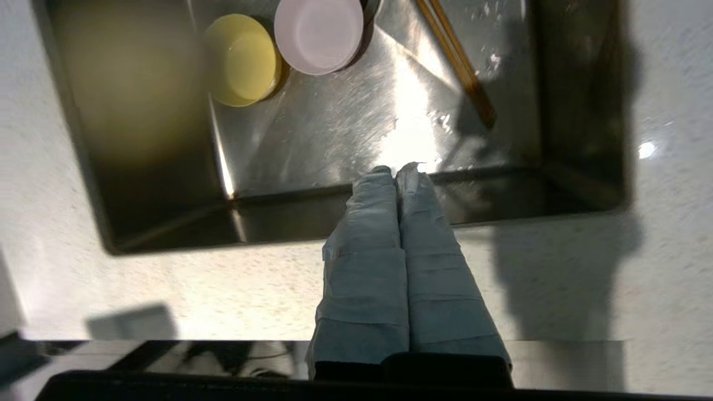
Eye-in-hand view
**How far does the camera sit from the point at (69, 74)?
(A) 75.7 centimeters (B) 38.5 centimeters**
B

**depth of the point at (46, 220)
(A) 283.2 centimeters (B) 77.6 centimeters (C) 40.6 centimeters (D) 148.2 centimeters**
C

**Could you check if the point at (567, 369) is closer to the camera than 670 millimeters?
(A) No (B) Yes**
B

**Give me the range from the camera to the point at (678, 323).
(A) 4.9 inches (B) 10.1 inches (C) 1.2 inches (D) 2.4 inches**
B

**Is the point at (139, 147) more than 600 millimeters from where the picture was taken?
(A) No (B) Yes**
A

